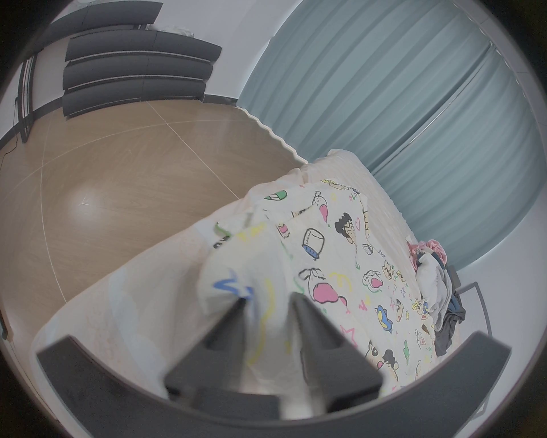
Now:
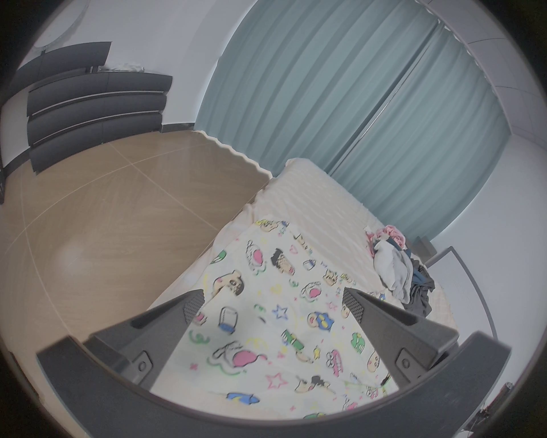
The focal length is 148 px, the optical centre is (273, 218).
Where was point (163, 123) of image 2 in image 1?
[206, 93]
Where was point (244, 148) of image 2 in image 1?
[283, 133]
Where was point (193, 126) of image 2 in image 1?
[236, 102]
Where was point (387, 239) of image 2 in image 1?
[432, 254]
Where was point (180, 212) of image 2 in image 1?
[208, 177]
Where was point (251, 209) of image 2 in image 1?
[301, 173]
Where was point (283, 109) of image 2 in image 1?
[333, 98]
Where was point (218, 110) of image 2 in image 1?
[264, 90]
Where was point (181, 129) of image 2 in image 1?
[223, 103]
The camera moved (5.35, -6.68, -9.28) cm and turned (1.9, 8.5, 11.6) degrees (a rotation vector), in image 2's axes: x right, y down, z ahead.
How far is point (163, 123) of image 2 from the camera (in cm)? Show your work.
Same point in image 1: (206, 93)
Lens distortion: too large to triangulate
Estimated depth ≈ 110.9 cm
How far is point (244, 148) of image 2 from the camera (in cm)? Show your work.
Same point in image 1: (283, 133)
Lens distortion: too large to triangulate
Estimated depth ≈ 158.7 cm
